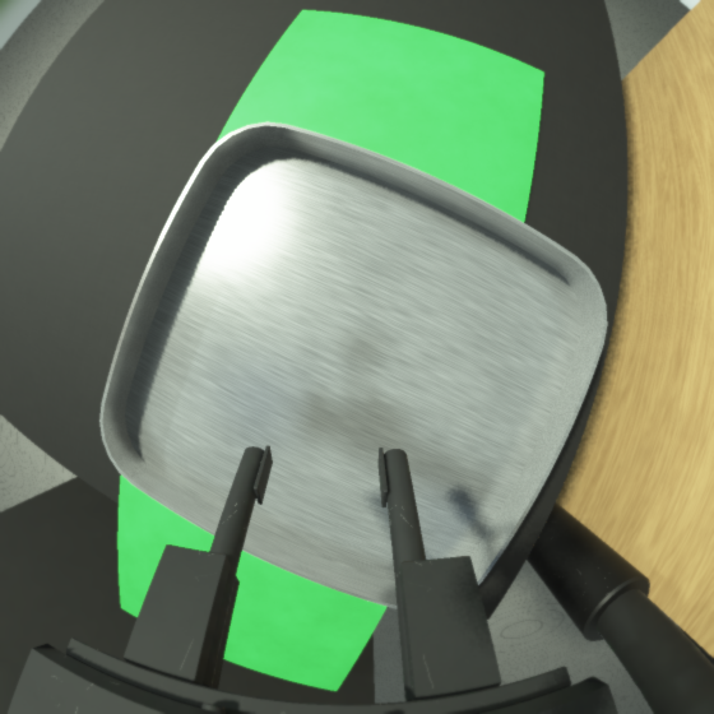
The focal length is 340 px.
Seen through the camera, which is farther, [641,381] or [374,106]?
[641,381]

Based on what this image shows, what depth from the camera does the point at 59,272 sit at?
227mm

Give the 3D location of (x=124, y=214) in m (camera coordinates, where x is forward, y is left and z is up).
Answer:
(0.224, 0.196, 0.120)

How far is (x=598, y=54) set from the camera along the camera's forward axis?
0.685 feet

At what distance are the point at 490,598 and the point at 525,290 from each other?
0.840 feet

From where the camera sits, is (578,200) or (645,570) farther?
(645,570)

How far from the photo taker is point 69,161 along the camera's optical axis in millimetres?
224

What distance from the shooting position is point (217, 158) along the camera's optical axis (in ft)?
0.649

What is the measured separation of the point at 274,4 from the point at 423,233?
31.9cm

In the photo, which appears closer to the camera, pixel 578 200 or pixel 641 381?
pixel 578 200

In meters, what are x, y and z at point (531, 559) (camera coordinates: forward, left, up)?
(0.353, -0.228, -0.265)

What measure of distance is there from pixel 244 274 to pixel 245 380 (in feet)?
0.235

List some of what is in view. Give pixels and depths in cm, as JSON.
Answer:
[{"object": "tray", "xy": [348, 356], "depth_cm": 21.9}]

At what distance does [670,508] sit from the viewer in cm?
31.6

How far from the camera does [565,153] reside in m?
0.216

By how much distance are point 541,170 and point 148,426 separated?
1.203 ft

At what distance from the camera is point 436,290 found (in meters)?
0.216

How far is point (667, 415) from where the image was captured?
1.265 ft
